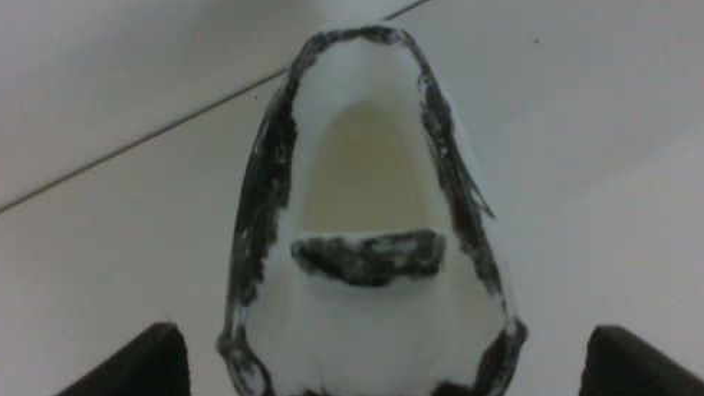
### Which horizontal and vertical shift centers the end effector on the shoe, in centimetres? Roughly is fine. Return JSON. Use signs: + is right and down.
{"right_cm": 0, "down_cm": -3}

